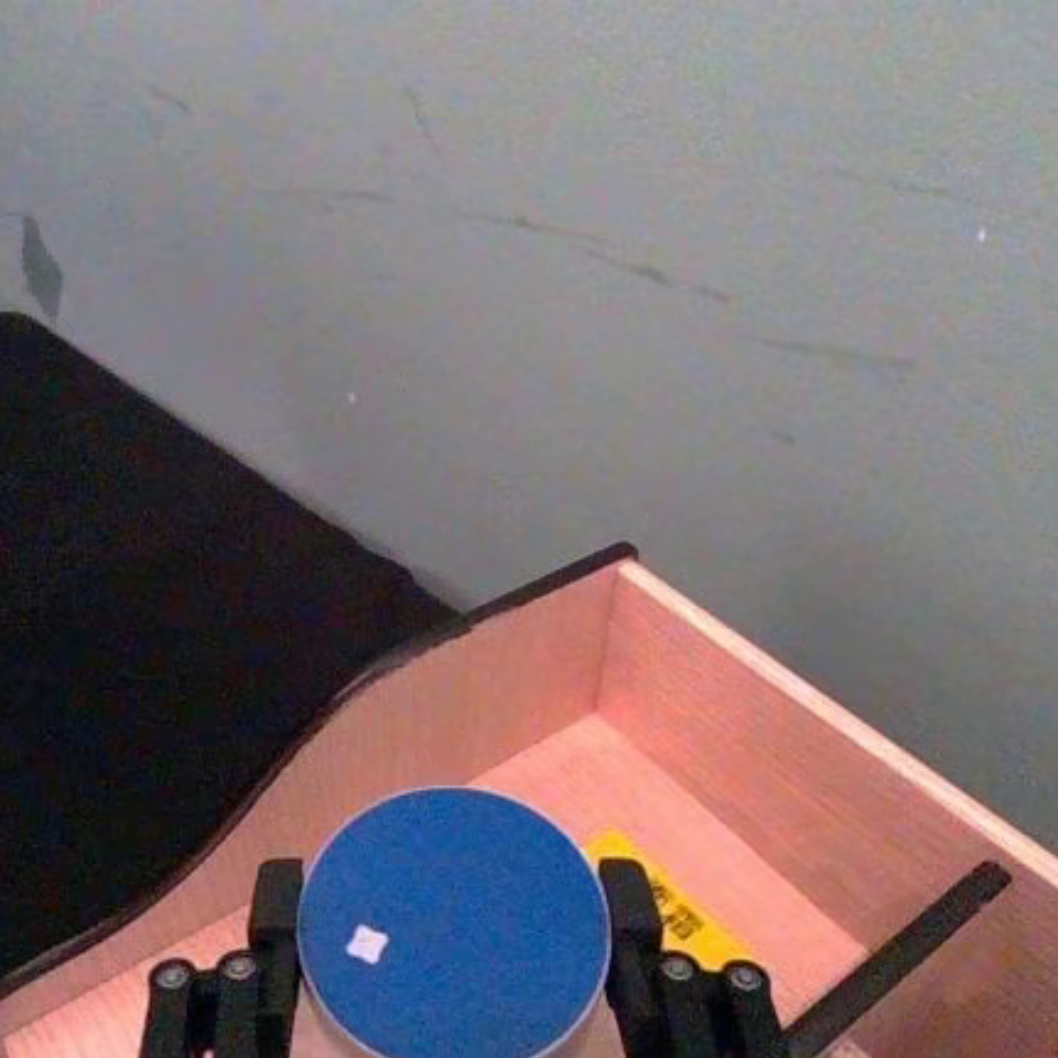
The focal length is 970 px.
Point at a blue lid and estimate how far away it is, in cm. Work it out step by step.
Location: (452, 931)
Endpoints: (298, 932), (607, 932)
Size in pixels = 607 − 298 = 309 px
True size ≈ 4.6 cm
Depth = focal length × true size / size in pixels = 970 × 4.6 / 309 = 14.4 cm
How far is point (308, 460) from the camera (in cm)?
50.2
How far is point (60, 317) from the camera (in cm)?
67.5
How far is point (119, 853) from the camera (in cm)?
34.8
